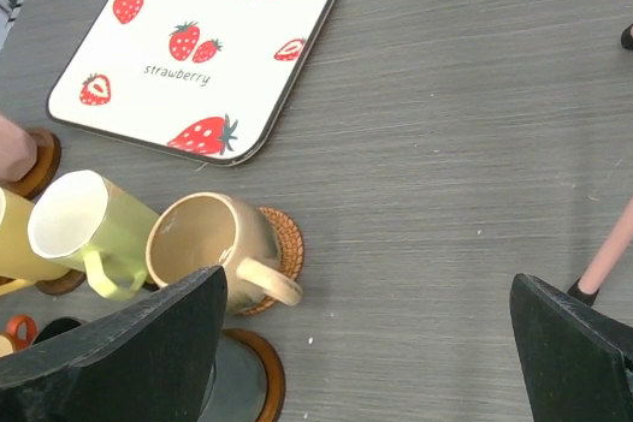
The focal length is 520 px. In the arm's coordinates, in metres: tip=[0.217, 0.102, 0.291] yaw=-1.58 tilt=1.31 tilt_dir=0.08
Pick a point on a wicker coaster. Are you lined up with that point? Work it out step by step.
Wicker coaster: pixel (294, 260)
Going straight down, the gripper lands at: (489, 392)
Error right in the picture: about -0.167 m
Error up in the picture: about 0.121 m
Picture right, in the arm's axes = (cos(yaw), sin(yaw)) = (cos(-1.58), sin(-1.58)) = (-0.009, -1.000)
Picture up, in the arm's axes = (-sin(yaw), cos(yaw)) = (1.000, -0.009)
Move = error right * picture right + error up * picture up = -0.167 * (-0.009, -1.000) + 0.121 * (1.000, -0.009) = (0.123, 0.166) m
Goal = tip + move = (0.217, 0.102) + (0.123, 0.166) = (0.340, 0.268) m
Length of the move = sqrt(0.123^2 + 0.166^2) = 0.207 m
Lined up (within 0.02 m)? 0.207 >= 0.02, so no
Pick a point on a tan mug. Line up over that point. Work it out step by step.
Tan mug: pixel (212, 231)
Going straight down, the gripper lands at: (489, 392)
Error right in the picture: about -0.229 m
Error up in the picture: about 0.141 m
Picture right, in the arm's axes = (cos(yaw), sin(yaw)) = (cos(-1.58), sin(-1.58)) = (-0.009, -1.000)
Picture up, in the arm's axes = (-sin(yaw), cos(yaw)) = (1.000, -0.009)
Move = error right * picture right + error up * picture up = -0.229 * (-0.009, -1.000) + 0.141 * (1.000, -0.009) = (0.143, 0.228) m
Goal = tip + move = (0.217, 0.102) + (0.143, 0.228) = (0.360, 0.330) m
Length of the move = sqrt(0.143^2 + 0.228^2) = 0.269 m
Lined up to begin with (within 0.02 m)? 0.269 >= 0.02, so no
